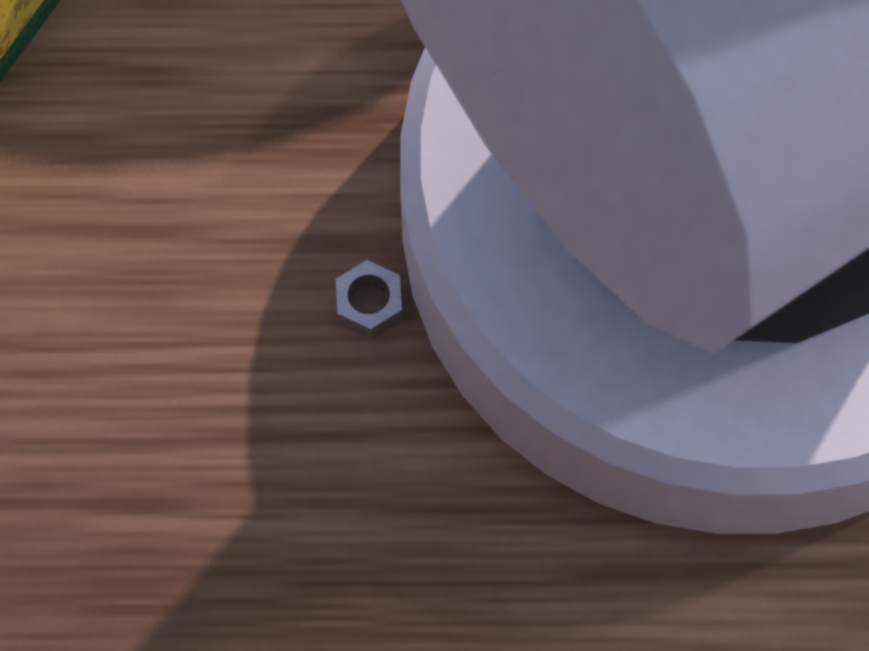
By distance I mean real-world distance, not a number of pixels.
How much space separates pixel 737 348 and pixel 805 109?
0.136 metres

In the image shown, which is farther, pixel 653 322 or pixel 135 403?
pixel 135 403

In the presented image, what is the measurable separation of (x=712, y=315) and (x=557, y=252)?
105 mm

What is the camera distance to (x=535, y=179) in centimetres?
37.5

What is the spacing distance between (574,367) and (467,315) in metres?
0.022

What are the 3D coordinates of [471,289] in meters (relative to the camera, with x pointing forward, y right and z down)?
(0.437, 0.007, -0.007)

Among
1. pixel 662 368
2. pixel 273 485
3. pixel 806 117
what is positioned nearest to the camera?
pixel 806 117

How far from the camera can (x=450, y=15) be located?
0.364 metres

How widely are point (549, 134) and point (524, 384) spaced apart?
87 mm

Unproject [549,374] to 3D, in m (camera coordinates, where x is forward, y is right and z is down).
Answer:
(0.431, 0.021, 0.009)

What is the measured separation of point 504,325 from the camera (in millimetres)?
434

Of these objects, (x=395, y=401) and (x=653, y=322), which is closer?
(x=653, y=322)

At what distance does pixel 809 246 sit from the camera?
1.040 feet

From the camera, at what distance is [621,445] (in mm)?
427

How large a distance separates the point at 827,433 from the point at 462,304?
2.80 inches

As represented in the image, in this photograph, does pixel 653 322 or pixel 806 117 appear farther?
pixel 653 322

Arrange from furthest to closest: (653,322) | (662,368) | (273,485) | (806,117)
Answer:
(273,485) > (662,368) > (653,322) > (806,117)

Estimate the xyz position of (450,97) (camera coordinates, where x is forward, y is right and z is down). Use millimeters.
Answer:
(451, 3, -44)

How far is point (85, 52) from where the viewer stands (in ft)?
1.619

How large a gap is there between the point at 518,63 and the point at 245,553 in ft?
0.476

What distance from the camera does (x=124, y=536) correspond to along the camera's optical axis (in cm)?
45.7

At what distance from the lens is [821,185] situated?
0.307 metres

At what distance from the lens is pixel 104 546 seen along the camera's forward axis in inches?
17.96
